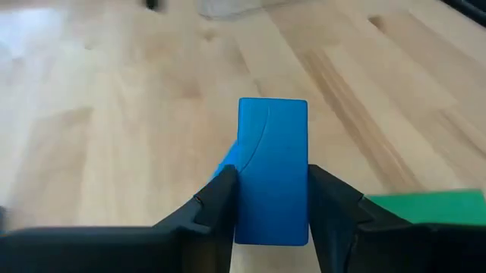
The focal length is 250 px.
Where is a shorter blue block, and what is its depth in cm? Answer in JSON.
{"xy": [272, 224], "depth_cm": 9.6}
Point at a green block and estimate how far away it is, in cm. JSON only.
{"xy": [456, 207], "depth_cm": 12.4}
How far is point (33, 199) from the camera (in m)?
0.162
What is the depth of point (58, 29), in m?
0.292
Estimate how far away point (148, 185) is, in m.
0.163
